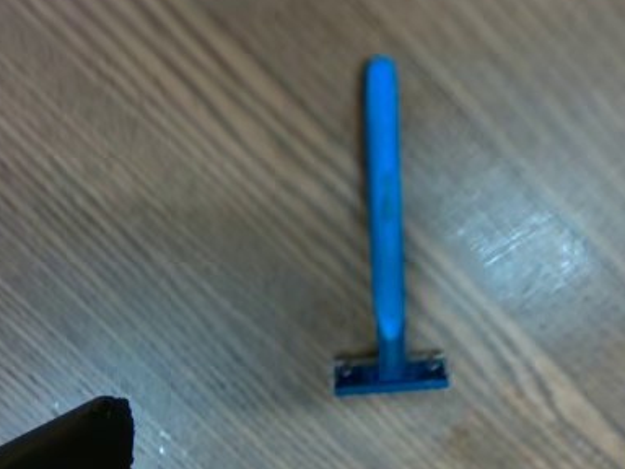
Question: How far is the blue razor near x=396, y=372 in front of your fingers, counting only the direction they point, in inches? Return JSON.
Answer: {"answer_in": 3}

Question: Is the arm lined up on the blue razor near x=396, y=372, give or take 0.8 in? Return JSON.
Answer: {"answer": false}

